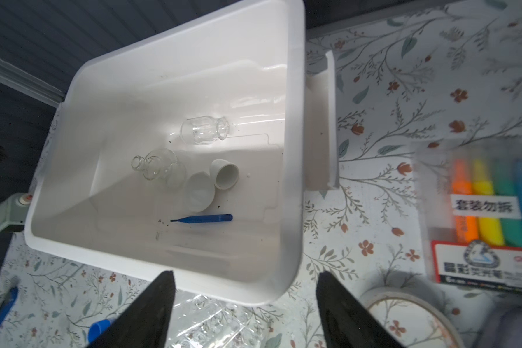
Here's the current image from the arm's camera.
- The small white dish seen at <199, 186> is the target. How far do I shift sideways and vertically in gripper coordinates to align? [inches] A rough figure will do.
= left: 3 / down: 3
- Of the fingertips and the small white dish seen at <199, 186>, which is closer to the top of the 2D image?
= The small white dish seen at <199, 186>.
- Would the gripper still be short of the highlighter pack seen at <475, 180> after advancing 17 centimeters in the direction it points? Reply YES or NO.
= NO.
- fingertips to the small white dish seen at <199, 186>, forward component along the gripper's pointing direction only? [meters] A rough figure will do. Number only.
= 0.23
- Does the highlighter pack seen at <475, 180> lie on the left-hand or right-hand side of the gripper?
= right
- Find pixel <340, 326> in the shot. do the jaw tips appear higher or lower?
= Higher.
